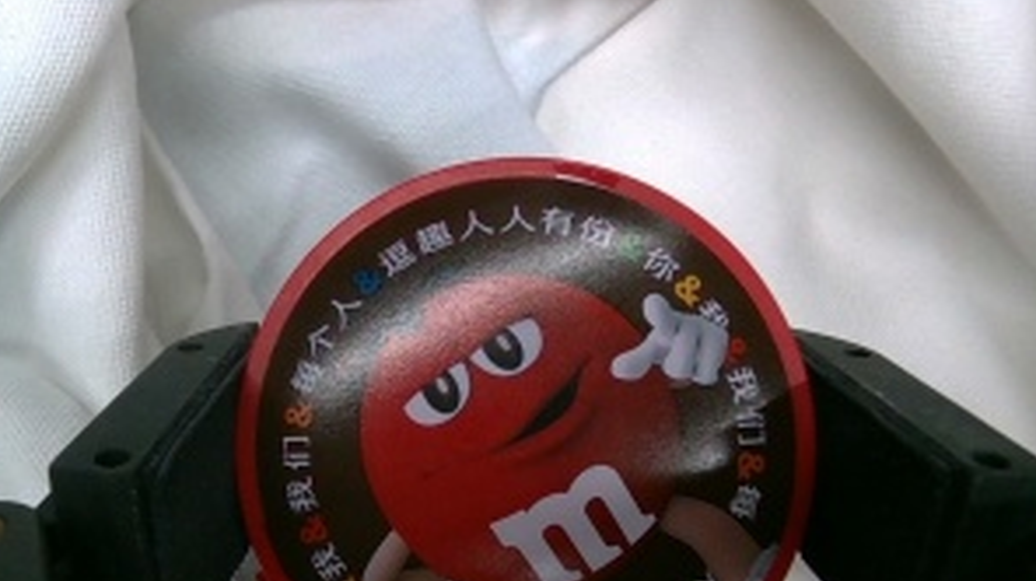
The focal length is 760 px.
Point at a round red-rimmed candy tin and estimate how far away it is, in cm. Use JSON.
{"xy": [530, 432], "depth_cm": 8.7}
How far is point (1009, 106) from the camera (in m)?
0.132
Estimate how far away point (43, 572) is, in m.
0.064
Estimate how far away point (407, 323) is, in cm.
8.8
